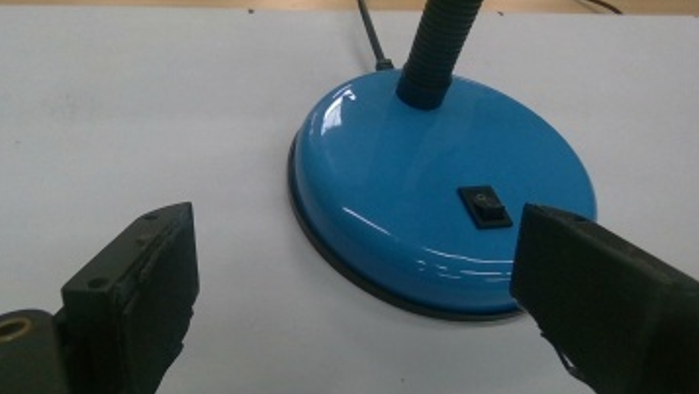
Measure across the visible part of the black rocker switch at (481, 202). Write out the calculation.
True span ≈ 2.0 cm
Opposite edges: (473, 187), (497, 228)
Apparent span = √((497 − 473)² + (228 − 187)²) = 48 px
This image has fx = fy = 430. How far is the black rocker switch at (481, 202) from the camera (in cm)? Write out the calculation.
Distance from the camera = focal length × true span ÷ apparent span = 430 × 2.0 ÷ 48 = 17.9 cm
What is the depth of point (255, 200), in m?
0.192
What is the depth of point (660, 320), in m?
0.066
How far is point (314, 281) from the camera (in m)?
0.170
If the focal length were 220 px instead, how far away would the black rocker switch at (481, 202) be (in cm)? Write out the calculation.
Distance from the camera = focal length × true span ÷ apparent span = 220 × 2.0 ÷ 48 = 9.2 cm
